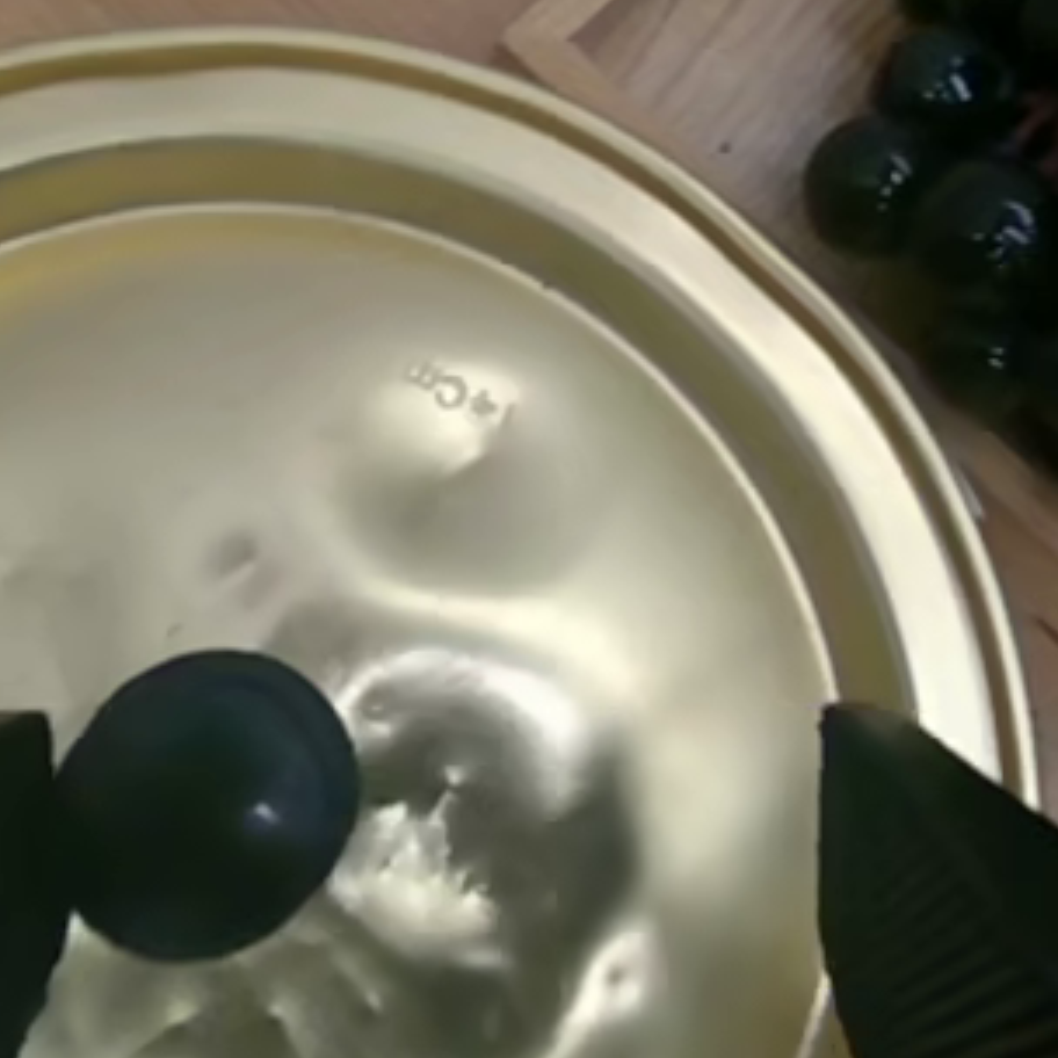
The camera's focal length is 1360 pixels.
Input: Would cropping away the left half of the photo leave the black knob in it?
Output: no
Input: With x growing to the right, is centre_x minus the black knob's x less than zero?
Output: no
